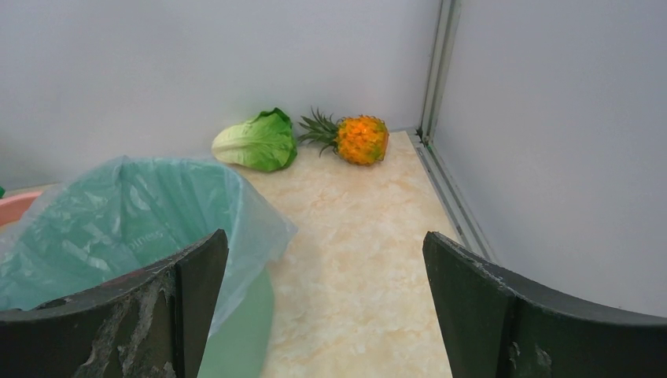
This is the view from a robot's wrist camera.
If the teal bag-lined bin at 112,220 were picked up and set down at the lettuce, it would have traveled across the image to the right.
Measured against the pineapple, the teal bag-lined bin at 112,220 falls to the left in the image.
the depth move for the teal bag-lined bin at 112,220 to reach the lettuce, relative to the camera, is farther
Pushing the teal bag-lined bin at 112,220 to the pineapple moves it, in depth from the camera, farther
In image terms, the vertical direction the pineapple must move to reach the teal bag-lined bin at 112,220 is down.
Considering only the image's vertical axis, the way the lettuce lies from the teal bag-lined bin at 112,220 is up.
